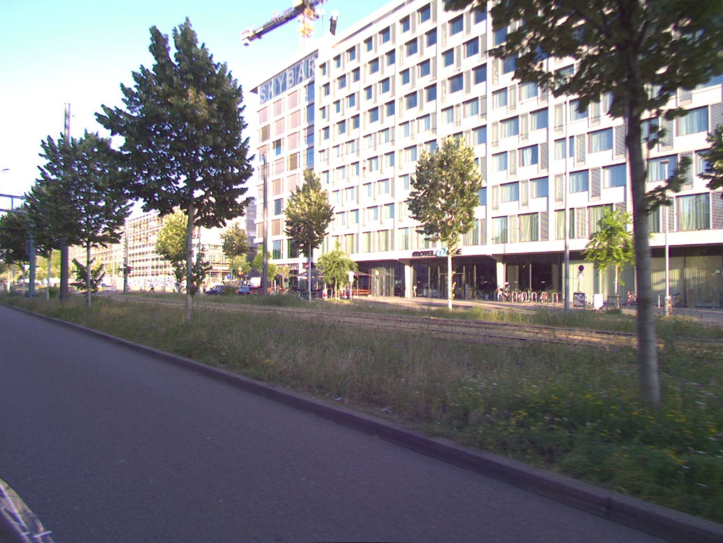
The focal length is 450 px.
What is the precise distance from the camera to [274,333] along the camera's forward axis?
30.9ft

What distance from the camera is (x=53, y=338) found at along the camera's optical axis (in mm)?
11819

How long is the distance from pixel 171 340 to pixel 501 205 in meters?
35.3

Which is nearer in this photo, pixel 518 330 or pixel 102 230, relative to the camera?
pixel 518 330

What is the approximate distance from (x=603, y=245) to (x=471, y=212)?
1321 cm

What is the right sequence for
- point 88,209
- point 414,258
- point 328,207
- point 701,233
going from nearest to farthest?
point 88,209 → point 328,207 → point 701,233 → point 414,258

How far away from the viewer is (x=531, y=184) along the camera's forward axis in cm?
3839

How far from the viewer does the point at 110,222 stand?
19.5m

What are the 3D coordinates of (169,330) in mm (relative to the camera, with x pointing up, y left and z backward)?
(-1505, 5084, -11950)

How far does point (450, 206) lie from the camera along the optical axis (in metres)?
18.7

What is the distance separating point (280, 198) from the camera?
69.6 m

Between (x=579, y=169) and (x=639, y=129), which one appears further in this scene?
(x=579, y=169)

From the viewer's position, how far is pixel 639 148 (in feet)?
13.2

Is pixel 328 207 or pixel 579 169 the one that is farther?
pixel 579 169

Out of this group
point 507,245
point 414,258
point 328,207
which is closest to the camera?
point 328,207

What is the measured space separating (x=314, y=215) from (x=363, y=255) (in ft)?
90.0

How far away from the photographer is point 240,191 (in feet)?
39.0

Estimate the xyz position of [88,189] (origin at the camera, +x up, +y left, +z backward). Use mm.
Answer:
(3249, 11089, -18371)

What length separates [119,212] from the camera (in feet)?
62.6

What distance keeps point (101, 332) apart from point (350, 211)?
145ft

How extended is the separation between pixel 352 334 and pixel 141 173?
251 inches

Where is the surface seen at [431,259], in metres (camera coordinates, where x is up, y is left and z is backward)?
(1.25, -7.49, -47.81)

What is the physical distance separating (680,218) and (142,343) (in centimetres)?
3396
